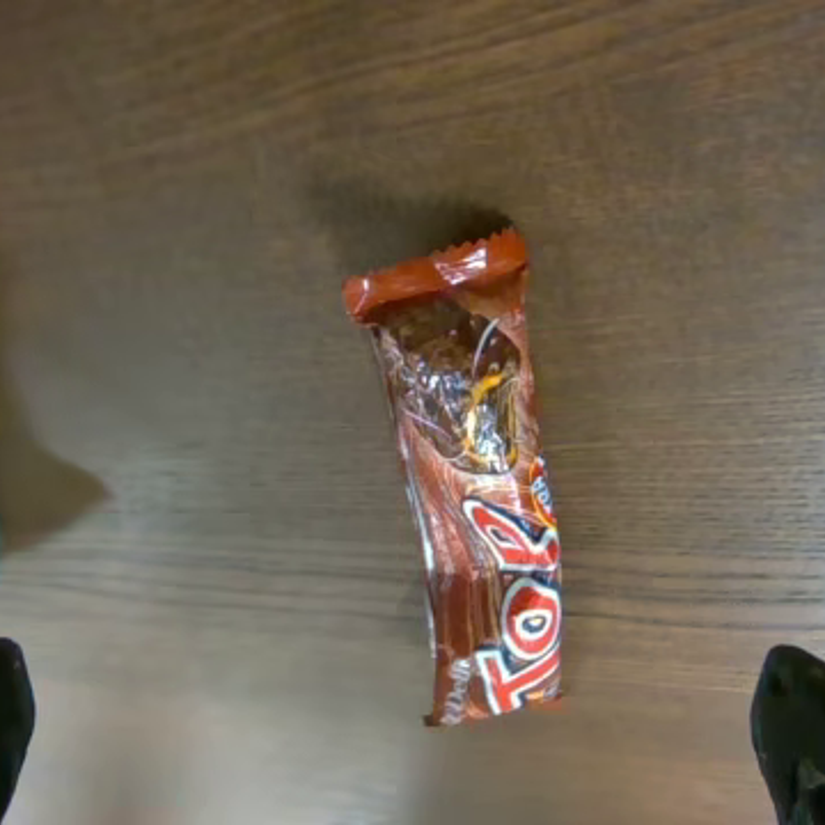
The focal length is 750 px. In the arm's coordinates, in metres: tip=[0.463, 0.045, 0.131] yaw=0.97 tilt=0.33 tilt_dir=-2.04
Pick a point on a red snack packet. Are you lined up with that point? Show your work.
Red snack packet: at (438, 305)
Going straight down, the gripper lands at: (548, 323)
Gap right in the picture ≈ -0.026 m
Gap up in the picture ≈ 0.011 m
Picture right, in the arm's axes = (cos(yaw), sin(yaw)) = (cos(0.97), sin(0.97)) = (0.565, 0.825)
Picture up, in the arm's axes = (-sin(yaw), cos(yaw)) = (-0.825, 0.565)
Move = gap right × picture right + gap up × picture up = -0.026 × (0.565, 0.825) + 0.011 × (-0.825, 0.565) = (-0.024, -0.015) m
Target = tip + move = (0.463, 0.045) + (-0.024, -0.015) = (0.439, 0.030) m
Distance to move = √((-0.024)² + (-0.015)²) = 0.028 m
Lined up (within 0.02 m)? 0.028 ≥ 0.02, so no
